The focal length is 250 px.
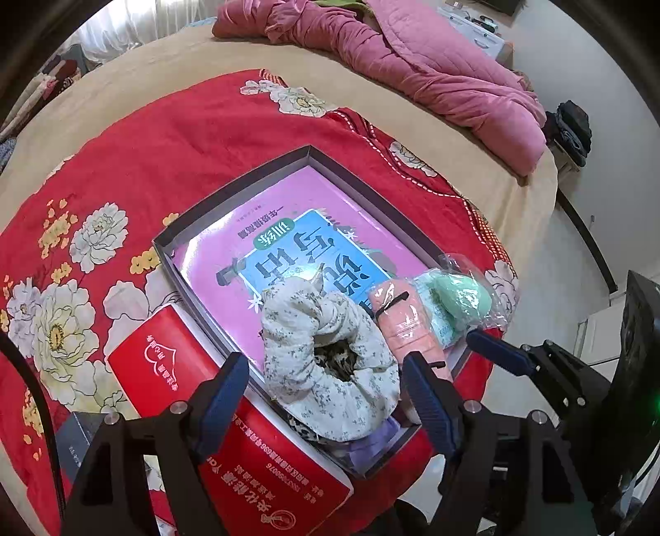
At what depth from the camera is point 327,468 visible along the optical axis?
131 millimetres

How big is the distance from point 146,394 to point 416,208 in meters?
0.335

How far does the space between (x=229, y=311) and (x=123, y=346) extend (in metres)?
0.113

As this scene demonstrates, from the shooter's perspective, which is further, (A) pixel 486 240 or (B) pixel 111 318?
(A) pixel 486 240

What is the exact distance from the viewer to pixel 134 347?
0.127 m

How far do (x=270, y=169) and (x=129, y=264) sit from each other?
0.665ft

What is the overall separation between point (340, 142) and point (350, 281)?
21.8 centimetres

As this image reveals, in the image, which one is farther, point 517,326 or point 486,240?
point 517,326

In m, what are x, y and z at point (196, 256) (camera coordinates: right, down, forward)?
(-0.136, -0.033, 0.237)

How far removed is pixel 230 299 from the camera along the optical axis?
0.231m

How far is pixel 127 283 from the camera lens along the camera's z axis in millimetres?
214

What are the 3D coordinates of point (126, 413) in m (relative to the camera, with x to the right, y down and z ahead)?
(-0.203, 0.126, 0.171)

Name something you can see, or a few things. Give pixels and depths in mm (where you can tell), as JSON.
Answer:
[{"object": "red booklet", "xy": [258, 460], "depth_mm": 119}, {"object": "dark shallow box", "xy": [231, 198], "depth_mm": 260}, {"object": "pink quilt", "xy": [412, 69]}, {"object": "white floral cloth ring", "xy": [325, 351]}, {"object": "wrapped pink roll", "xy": [408, 325], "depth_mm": 180}]

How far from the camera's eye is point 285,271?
25.0 cm

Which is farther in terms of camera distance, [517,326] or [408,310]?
[517,326]

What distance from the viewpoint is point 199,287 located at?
22.8 cm

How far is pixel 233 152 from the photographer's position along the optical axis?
30.0 cm

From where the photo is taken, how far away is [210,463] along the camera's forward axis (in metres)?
0.111
